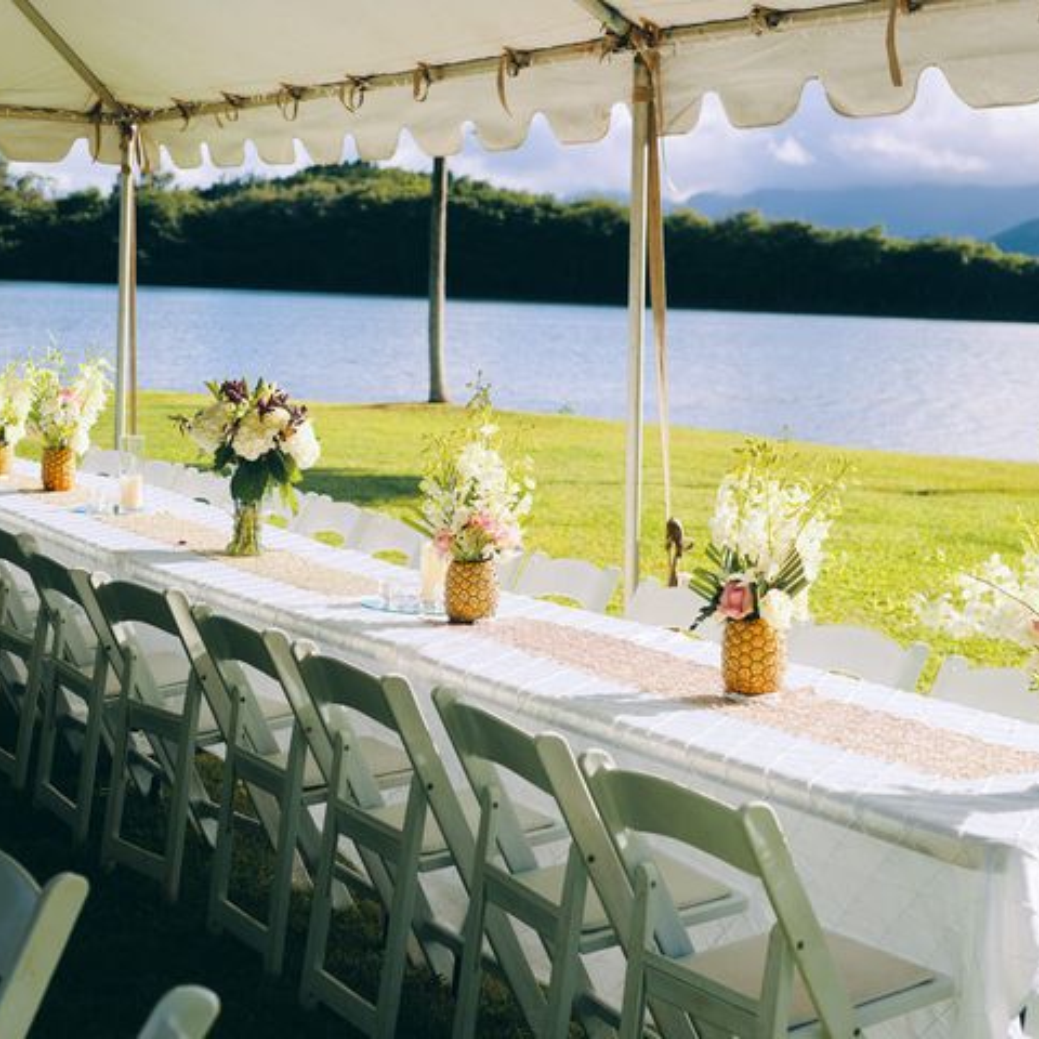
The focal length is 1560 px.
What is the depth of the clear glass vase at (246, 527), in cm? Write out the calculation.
Edges: (243, 503), (243, 557)
Real size: about 18.5 cm
Size in the image = 557 - 503 = 54 px
Distance from the camera = focal length * real size / size in the image = 1560 * 18.5 / 54 = 534.4 cm
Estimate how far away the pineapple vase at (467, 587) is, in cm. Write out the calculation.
Edges: (470, 560), (470, 624)
Real size: about 17.7 cm
Size in the image = 624 - 560 = 64 px
Distance from the camera = focal length * real size / size in the image = 1560 * 17.7 / 64 = 431.4 cm
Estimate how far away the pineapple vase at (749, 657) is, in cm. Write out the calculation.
Edges: (753, 617), (753, 697)
Real size: about 17.9 cm
Size in the image = 697 - 617 = 80 px
Distance from the camera = focal length * real size / size in the image = 1560 * 17.9 / 80 = 349.0 cm
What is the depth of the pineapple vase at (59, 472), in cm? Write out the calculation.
Edges: (59, 447), (59, 493)
Real size: about 20.0 cm
Size in the image = 493 - 447 = 46 px
Distance from the camera = focal length * real size / size in the image = 1560 * 20.0 / 46 = 678.3 cm
